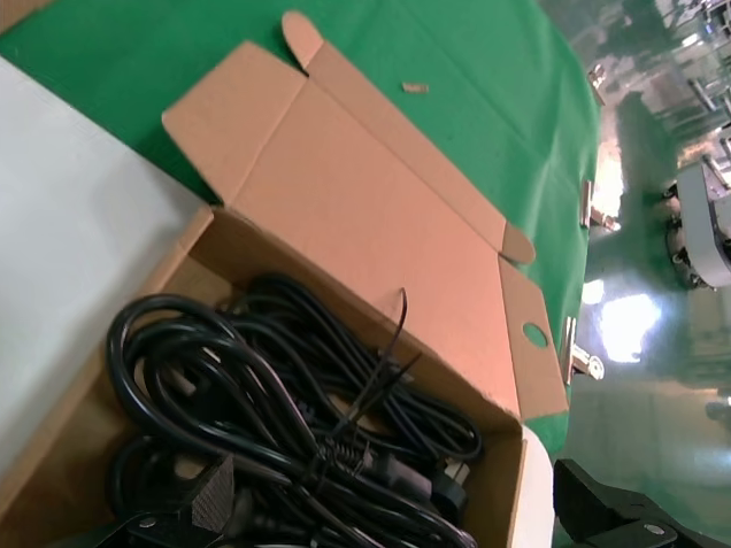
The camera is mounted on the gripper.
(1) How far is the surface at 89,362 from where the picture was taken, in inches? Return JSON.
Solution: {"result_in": 6.3}
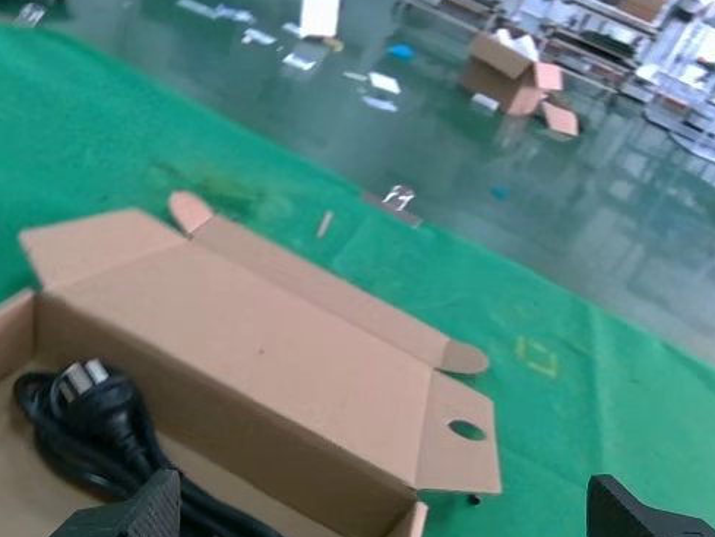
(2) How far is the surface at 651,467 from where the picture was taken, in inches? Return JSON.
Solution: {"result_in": 18.4}
